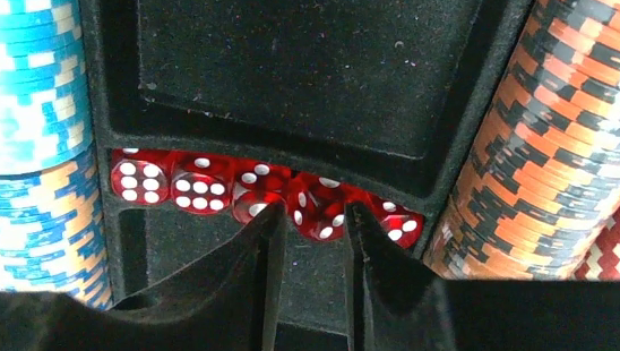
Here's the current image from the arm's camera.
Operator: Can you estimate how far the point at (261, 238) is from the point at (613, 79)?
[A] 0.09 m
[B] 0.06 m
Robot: [A]
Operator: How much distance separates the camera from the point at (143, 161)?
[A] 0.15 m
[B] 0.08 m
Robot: [A]
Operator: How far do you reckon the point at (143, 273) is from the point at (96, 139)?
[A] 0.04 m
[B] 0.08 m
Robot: [B]
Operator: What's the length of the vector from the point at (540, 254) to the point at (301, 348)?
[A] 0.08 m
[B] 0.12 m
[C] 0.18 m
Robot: [B]
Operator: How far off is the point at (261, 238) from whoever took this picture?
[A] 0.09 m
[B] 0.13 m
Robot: [B]
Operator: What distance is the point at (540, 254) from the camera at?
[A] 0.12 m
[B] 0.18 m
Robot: [A]
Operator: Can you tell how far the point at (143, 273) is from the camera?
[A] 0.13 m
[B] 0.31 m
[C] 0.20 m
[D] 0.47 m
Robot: [C]
